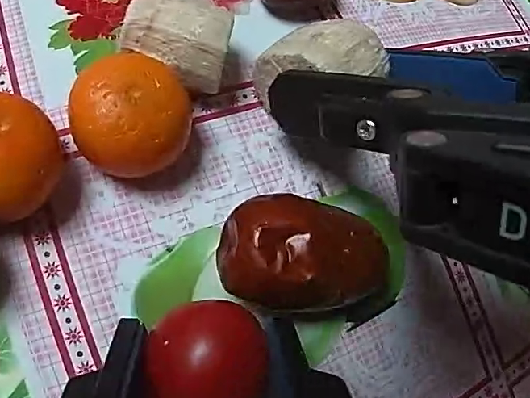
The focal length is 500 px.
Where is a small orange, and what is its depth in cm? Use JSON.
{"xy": [127, 104], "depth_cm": 12.4}
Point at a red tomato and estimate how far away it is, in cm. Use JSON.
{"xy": [208, 352], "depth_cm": 10.6}
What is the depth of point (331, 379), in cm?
9.5
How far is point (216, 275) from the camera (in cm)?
13.9
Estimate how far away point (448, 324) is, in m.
0.15
